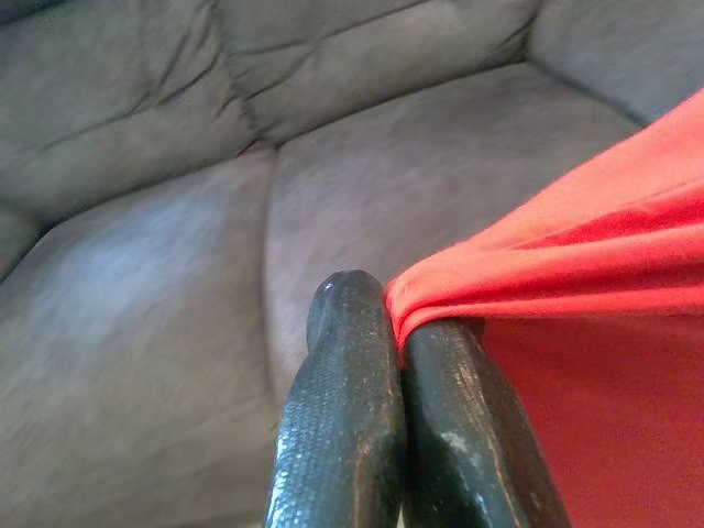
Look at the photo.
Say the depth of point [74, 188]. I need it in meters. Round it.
It's 0.83 metres away.
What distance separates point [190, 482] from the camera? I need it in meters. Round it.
Roughly 0.48 metres from the viewpoint.
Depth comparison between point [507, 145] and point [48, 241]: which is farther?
Point [48, 241].
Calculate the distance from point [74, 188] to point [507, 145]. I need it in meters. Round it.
~0.78 metres
